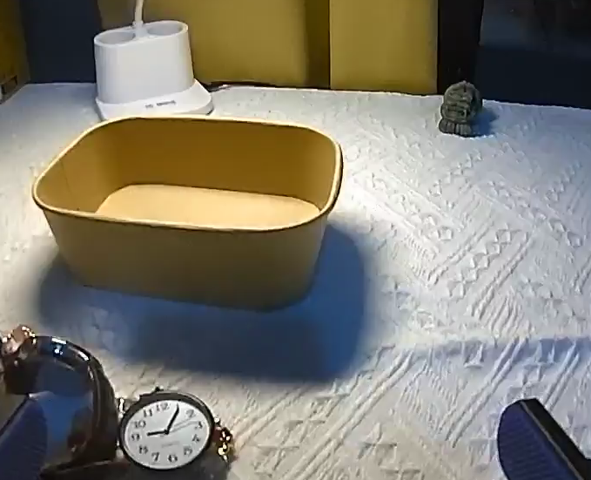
### depth from camera for the spot at <514, 123>
468 mm

### Tell me the distance from the viewpoint to the white-faced watch located at <168, 432>.
197 mm

### Distance between the spot at <453, 375> and the white-faced watch located at <168, 432> please
131 mm

### What's the distance between the spot at <27, 219> and the spot at <71, 329>?
121 mm

